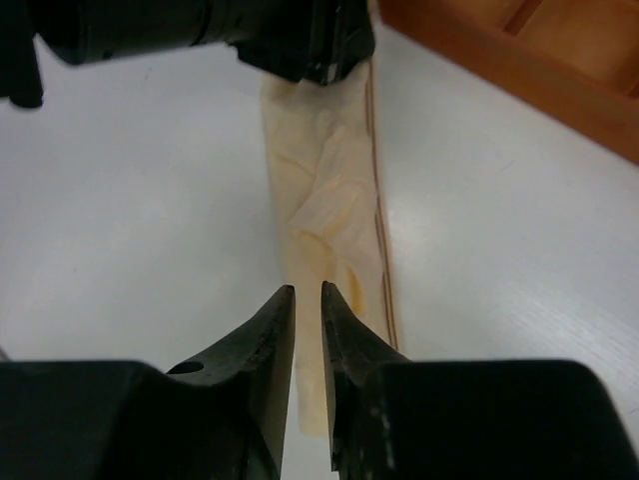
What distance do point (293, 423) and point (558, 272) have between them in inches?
8.13

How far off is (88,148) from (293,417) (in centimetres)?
29.7

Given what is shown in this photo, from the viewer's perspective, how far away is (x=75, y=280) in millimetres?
349

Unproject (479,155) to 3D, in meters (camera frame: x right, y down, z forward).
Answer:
(0.108, -0.059, 0.267)

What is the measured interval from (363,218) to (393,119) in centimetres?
7.6

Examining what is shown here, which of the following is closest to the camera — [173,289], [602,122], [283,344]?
[283,344]

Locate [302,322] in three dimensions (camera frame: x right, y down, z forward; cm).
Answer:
(-1.4, 5.8, 28.8)

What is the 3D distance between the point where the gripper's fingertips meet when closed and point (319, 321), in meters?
0.140

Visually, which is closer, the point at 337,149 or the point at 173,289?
the point at 337,149

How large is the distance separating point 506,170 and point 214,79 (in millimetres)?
241

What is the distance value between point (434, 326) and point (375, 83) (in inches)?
7.07

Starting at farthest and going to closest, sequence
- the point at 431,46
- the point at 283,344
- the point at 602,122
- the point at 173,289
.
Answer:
the point at 173,289 > the point at 431,46 > the point at 602,122 > the point at 283,344

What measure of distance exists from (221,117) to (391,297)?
199mm

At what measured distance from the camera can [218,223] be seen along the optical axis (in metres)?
0.316

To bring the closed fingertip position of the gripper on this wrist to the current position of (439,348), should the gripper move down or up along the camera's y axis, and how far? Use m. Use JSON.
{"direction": "down", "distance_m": 0.051}

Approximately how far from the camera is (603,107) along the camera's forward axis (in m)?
0.221

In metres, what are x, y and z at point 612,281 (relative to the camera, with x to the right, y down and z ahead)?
(0.178, 0.024, 0.239)

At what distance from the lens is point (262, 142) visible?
1.023 ft

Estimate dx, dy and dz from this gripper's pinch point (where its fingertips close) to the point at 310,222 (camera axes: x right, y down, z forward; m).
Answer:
(-0.003, -0.034, 0.133)

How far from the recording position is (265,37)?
20.3cm

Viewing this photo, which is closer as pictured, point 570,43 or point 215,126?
point 570,43

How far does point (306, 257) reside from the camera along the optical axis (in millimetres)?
288

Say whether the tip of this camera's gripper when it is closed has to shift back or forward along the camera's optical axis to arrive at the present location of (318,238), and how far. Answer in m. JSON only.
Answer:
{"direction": "forward", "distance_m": 0.132}

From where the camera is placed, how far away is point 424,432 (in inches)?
1.20

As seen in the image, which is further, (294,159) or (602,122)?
(294,159)

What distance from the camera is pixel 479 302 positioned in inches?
10.16

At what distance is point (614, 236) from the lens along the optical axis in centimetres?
24.1
